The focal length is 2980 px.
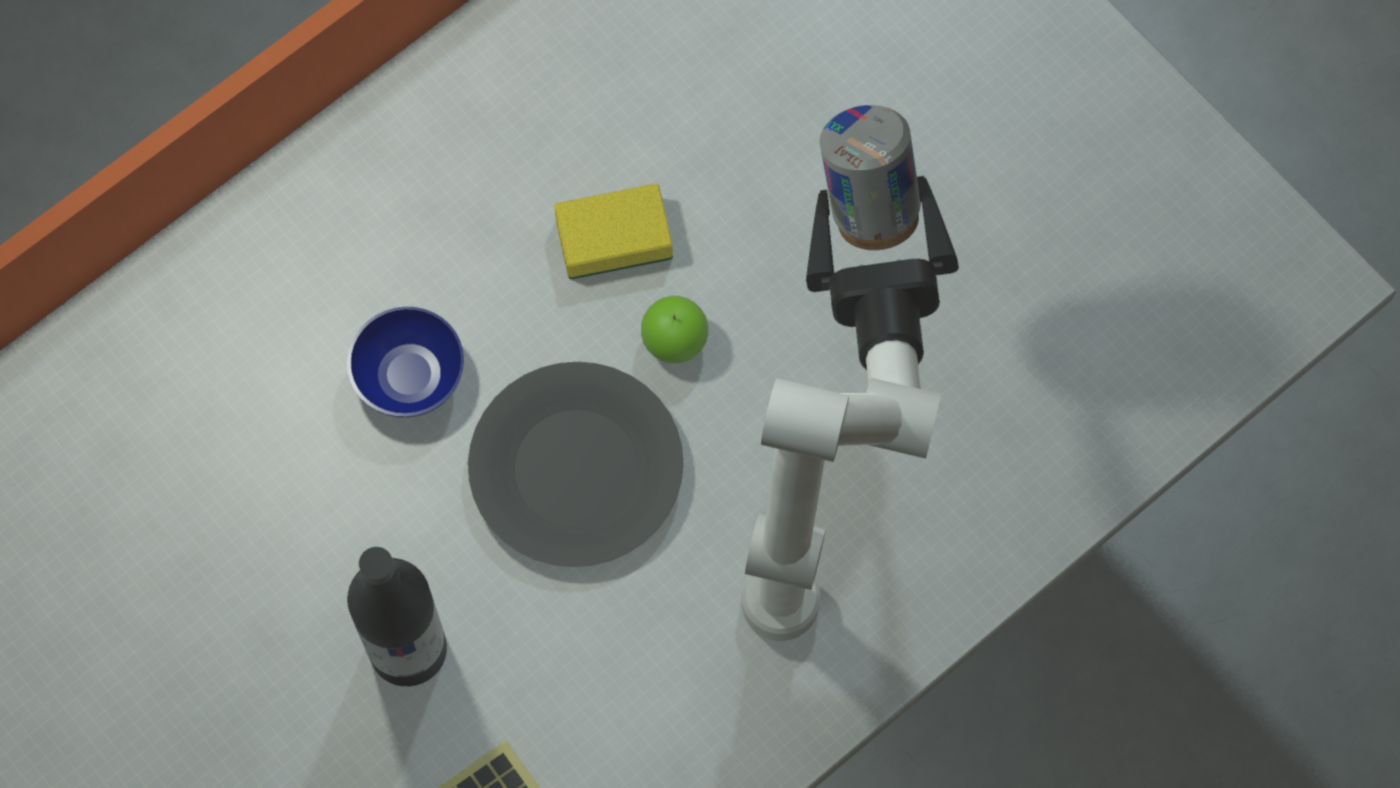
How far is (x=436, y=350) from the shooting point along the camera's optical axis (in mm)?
2968

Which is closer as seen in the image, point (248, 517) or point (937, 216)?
point (937, 216)

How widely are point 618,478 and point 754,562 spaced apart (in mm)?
275

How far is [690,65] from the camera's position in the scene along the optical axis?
3.079m

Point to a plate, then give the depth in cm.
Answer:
[575,464], 293.3 cm

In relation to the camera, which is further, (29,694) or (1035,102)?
(1035,102)

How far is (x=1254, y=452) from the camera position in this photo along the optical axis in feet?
11.887

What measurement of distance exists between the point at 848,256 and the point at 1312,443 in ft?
2.892

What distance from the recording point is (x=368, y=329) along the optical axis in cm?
294.8

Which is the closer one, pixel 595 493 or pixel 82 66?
pixel 595 493

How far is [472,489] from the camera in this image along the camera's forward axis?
2.907m

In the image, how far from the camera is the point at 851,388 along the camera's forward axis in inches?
116.65

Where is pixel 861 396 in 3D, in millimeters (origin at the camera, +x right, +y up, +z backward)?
(137, -2, -2517)

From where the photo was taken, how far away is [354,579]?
2.696 m

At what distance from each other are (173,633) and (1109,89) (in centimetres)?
109.7

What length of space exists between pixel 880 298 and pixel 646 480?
409mm

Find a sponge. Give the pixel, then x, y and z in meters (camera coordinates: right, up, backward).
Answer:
(613,231), at (-0.086, 0.163, -2.976)

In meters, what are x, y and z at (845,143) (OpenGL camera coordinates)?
(0.132, 0.227, -2.702)

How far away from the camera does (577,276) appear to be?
2996 millimetres
